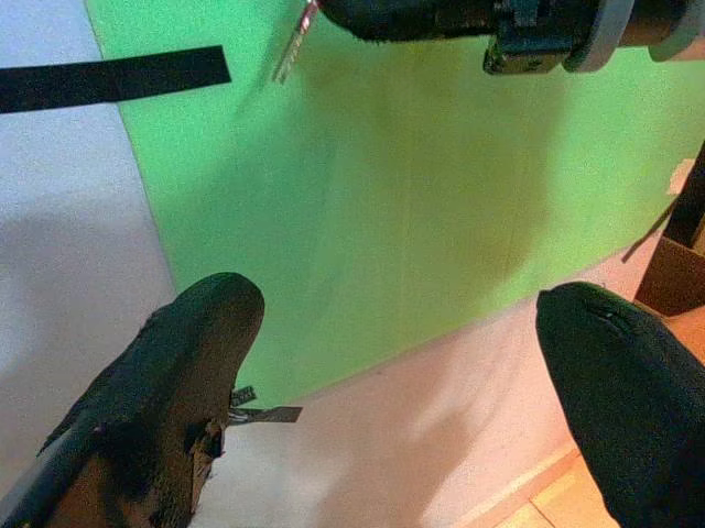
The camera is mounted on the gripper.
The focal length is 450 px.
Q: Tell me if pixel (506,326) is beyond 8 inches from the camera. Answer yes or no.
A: yes
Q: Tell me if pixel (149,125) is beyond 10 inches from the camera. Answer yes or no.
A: no
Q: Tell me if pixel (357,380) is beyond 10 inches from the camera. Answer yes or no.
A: yes
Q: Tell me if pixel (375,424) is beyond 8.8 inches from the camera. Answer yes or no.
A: yes
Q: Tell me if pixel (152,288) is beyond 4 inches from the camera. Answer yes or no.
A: yes
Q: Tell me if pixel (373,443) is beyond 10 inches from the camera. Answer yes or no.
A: yes
